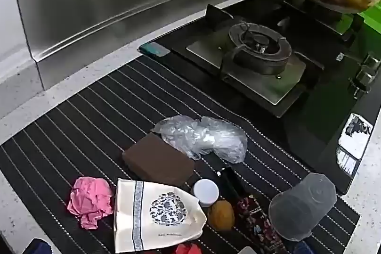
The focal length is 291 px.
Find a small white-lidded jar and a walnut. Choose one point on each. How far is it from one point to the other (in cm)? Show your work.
Small white-lidded jar: pixel (206, 191), depth ≈ 33.4 cm
Walnut: pixel (221, 215), depth ≈ 31.8 cm
Gap across the image ≈ 3.1 cm
Depth gap = 33.4 - 31.8 = 1.6 cm
Straight-line distance = sqrt(gap across the image^2 + depth gap^2) = sqrt(3.1^2 + 1.6^2) = 3.5 cm
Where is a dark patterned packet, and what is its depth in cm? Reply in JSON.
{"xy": [258, 225], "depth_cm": 30.5}
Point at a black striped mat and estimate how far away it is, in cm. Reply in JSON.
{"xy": [86, 145], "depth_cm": 37.0}
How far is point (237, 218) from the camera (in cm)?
33.3
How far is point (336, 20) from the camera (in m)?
0.651
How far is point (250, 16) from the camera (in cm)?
60.1
